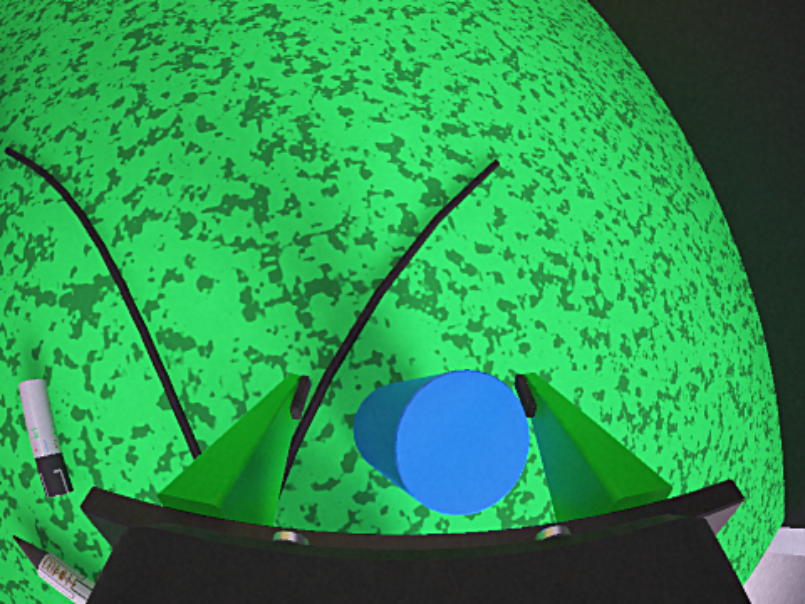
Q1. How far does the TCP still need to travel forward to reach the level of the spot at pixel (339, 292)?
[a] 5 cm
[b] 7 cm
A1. [b]

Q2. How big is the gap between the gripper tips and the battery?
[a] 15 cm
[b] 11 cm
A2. [a]

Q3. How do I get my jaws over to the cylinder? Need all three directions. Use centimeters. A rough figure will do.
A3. Right 1 cm, down 1 cm, back 1 cm.

